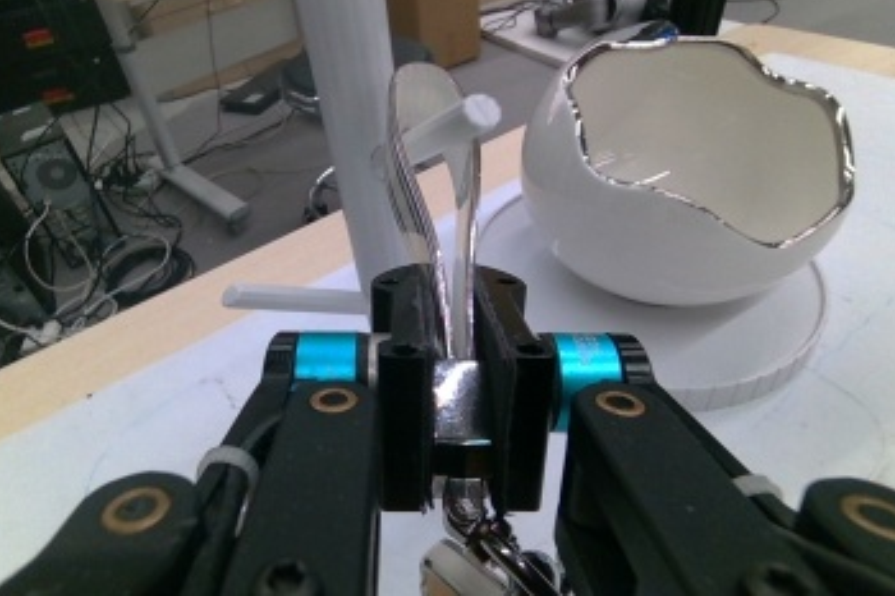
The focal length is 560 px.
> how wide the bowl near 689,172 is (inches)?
Roughly 5.3in.
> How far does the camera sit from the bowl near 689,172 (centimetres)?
Roughly 28.0cm.
